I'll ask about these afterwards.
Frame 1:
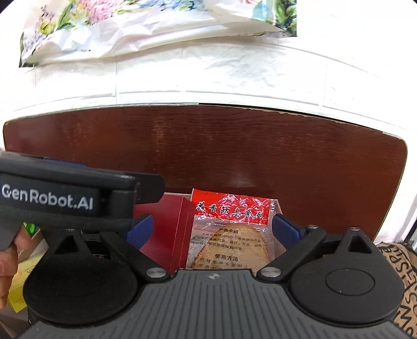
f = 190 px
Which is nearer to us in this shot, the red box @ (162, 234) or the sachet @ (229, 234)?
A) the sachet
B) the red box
B
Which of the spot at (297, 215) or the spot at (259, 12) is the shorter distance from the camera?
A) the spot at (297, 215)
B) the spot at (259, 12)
B
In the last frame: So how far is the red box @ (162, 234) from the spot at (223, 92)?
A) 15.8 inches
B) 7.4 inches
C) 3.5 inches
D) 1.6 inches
B
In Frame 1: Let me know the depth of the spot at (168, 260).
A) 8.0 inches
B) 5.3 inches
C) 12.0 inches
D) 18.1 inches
B
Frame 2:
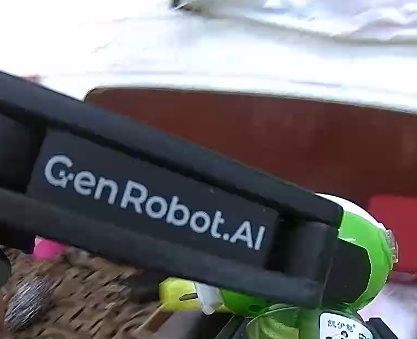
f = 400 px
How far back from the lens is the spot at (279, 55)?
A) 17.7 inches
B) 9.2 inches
A
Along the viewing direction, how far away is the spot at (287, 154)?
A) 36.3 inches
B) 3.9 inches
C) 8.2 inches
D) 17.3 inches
D
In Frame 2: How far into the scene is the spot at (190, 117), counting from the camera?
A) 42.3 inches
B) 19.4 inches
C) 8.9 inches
B
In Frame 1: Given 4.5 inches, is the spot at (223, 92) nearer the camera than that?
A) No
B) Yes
A
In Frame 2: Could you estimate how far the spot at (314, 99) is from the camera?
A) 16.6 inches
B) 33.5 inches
A
